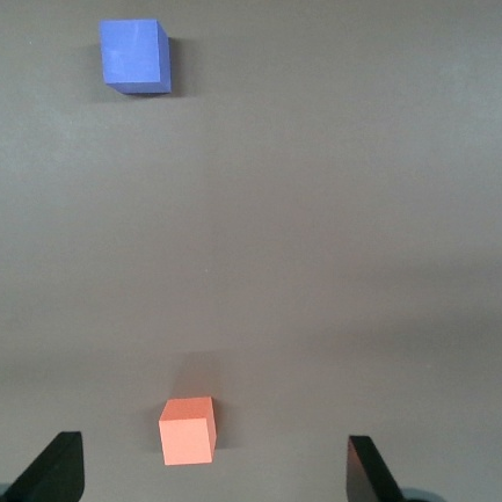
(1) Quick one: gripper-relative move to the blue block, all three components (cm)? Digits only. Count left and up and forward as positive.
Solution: (10.3, 24.9, 33.2)
